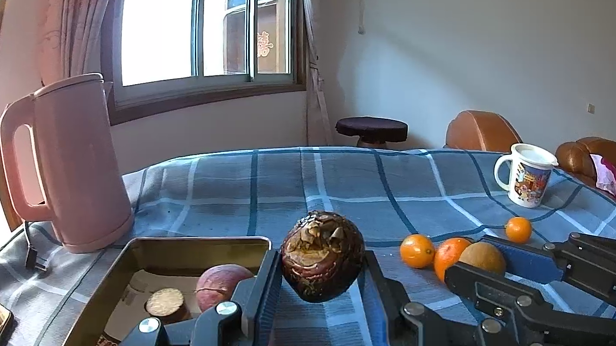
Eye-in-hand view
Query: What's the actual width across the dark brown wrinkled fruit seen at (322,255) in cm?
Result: 3.4 centimetres
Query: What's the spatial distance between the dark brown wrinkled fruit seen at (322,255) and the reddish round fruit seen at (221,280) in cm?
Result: 10.9 centimetres
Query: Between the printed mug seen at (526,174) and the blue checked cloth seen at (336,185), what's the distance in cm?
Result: 34.1 centimetres
